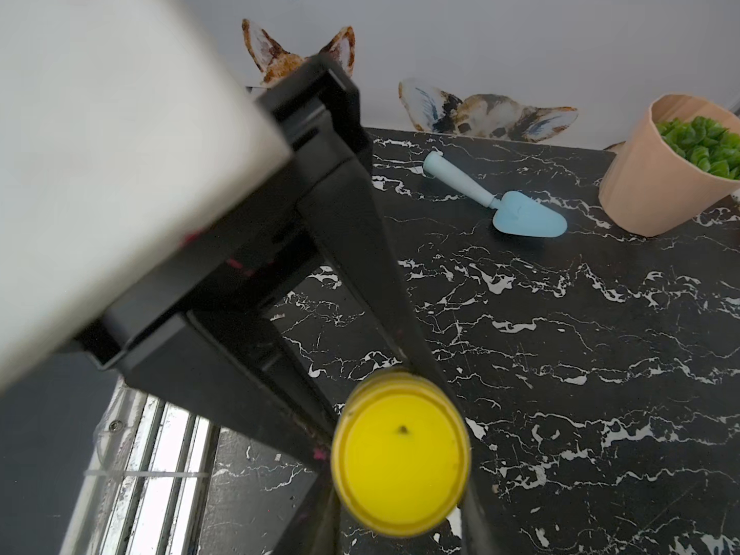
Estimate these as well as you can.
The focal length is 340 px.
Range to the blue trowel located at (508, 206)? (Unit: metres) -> Approx. 0.435 metres
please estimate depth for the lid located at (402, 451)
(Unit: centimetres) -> Approx. 7.9 centimetres
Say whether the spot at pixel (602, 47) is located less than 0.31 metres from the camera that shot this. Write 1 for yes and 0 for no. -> 0
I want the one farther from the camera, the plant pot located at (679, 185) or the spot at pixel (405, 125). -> The spot at pixel (405, 125)
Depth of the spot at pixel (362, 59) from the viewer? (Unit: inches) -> Approx. 18.8 inches
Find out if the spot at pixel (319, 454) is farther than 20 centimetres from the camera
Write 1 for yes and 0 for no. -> 0
